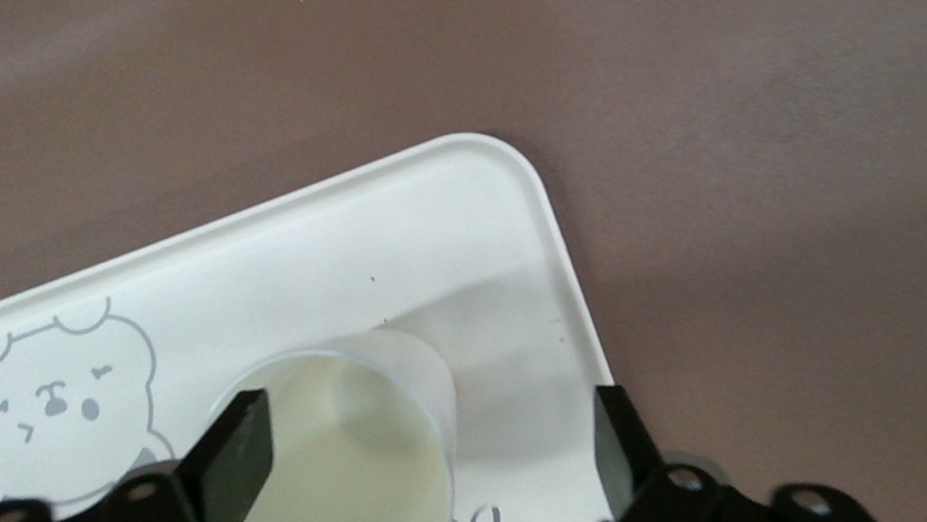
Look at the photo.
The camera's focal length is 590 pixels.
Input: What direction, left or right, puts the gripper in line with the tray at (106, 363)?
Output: It's left for the tray at (106, 363).
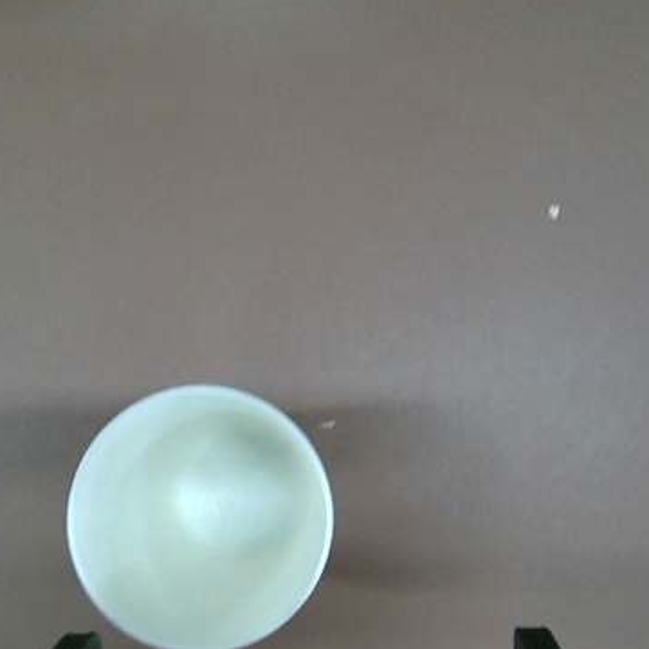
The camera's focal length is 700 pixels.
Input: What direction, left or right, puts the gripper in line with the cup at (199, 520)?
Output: It's left for the cup at (199, 520).
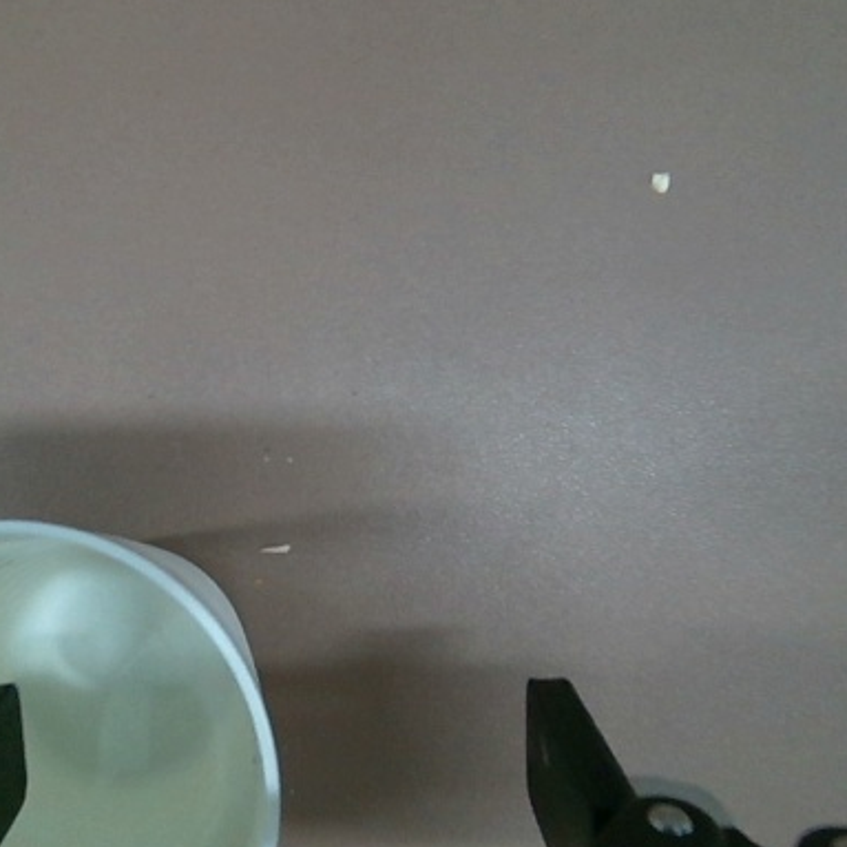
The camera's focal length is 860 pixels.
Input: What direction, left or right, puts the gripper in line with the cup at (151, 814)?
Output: It's left for the cup at (151, 814).
